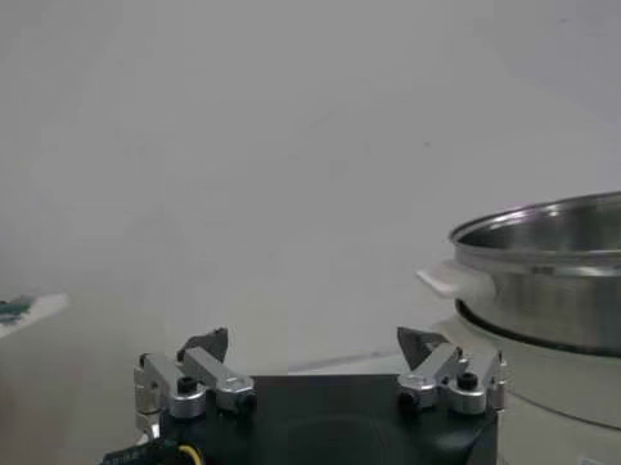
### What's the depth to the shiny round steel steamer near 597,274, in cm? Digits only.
28.2

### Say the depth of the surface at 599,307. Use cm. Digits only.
28.7

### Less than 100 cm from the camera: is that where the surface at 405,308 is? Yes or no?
Yes

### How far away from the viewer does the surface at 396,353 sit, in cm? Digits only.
69.3

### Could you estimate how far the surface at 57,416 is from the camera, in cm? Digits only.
70.7

